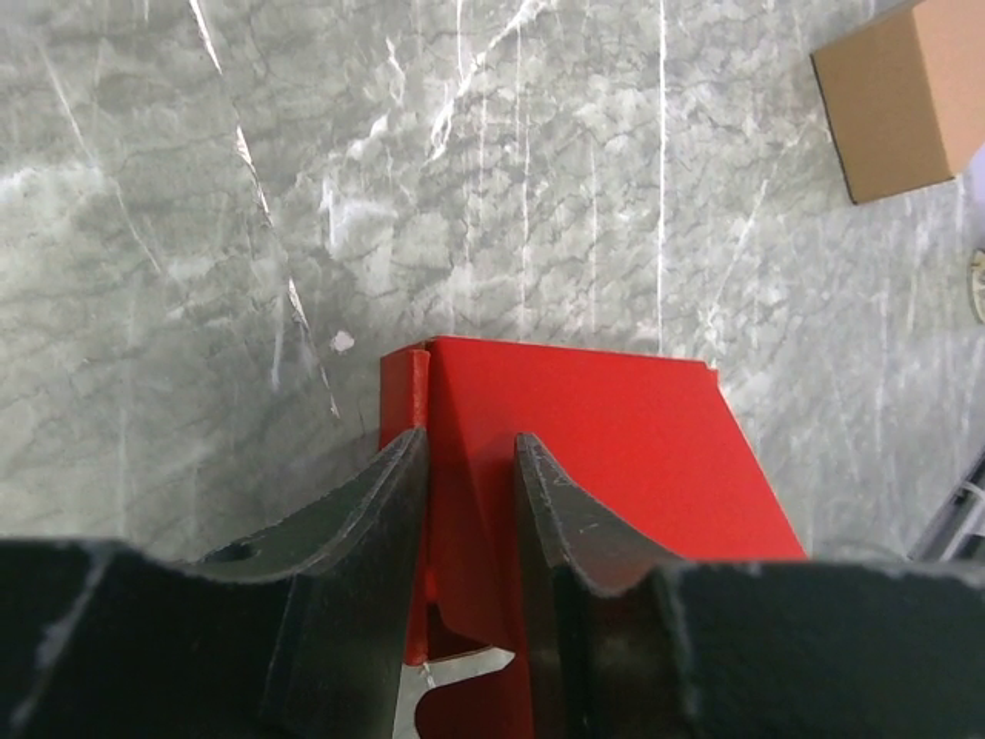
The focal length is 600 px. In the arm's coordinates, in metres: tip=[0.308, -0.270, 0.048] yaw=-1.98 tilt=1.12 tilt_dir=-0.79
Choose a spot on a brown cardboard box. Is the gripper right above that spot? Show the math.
Brown cardboard box: at (901, 80)
Going straight down, the gripper lands at: (466, 445)
Offset right in the image ≈ 0.267 m
Offset up in the image ≈ 0.192 m
Image right, in the arm's axes = (cos(yaw), sin(yaw)) = (cos(-1.98), sin(-1.98)) = (-0.398, -0.917)
Image up, in the arm's axes = (-sin(yaw), cos(yaw)) = (0.917, -0.398)
Move = offset right × image right + offset up × image up = 0.267 × (-0.398, -0.917) + 0.192 × (0.917, -0.398) = (0.070, -0.321) m
Target = tip + move = (0.308, -0.270) + (0.070, -0.321) = (0.378, -0.591) m
Distance to move = √(0.070² + (-0.321)²) = 0.329 m
Lined up (within 0.02 m)? 0.329 ≥ 0.02, so no
